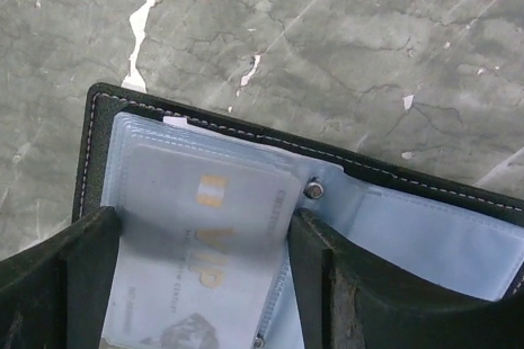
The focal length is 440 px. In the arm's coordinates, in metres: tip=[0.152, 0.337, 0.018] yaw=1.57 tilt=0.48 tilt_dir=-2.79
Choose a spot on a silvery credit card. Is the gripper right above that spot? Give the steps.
Silvery credit card: pixel (205, 216)
Where the gripper would land: (211, 213)
Offset right in the image ≈ -0.001 m
Offset up in the image ≈ 0.000 m
Image right, in the arm's axes = (cos(yaw), sin(yaw)) = (cos(1.57), sin(1.57)) = (0.001, 1.000)
Image up, in the arm's axes = (-sin(yaw), cos(yaw)) = (-1.000, 0.001)
Move = offset right · image right + offset up · image up = -0.001 · (0.001, 1.000) + 0.000 · (-1.000, 0.001) = (0.000, -0.001) m
Target = tip + move = (0.152, 0.337) + (0.000, -0.001) = (0.152, 0.336) m
Distance to move = √(0.000² + (-0.001)²) = 0.001 m
Lined up (within 0.02 m)? 0.001 < 0.02, so yes
